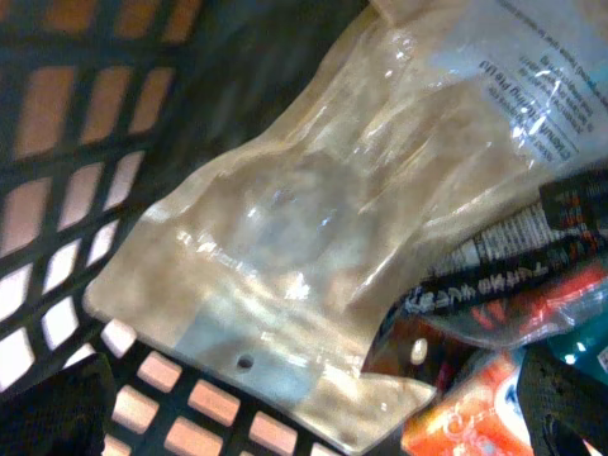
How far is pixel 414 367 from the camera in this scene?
0.18 m

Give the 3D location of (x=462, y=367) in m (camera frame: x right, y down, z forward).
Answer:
(0.073, 0.064, 0.186)

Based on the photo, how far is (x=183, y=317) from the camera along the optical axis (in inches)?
7.74

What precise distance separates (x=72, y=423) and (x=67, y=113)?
0.09 m

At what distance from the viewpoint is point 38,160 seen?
120mm

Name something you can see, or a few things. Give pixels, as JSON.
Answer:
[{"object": "clear plastic packet", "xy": [317, 217]}]

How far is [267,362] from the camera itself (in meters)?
0.20

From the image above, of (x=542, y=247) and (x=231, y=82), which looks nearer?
(x=542, y=247)

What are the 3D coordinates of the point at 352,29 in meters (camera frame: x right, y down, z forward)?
(0.018, -0.072, 0.148)

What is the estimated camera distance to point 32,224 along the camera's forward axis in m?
0.14

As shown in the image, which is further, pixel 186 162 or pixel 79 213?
pixel 186 162

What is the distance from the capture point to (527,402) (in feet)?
0.29

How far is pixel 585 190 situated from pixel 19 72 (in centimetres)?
17.1

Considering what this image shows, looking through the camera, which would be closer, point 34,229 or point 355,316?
point 34,229

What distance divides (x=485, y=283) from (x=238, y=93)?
0.12 metres

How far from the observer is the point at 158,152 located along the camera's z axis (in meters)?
0.18

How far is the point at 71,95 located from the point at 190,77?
0.190 ft

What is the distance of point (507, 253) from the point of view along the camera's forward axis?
150 millimetres
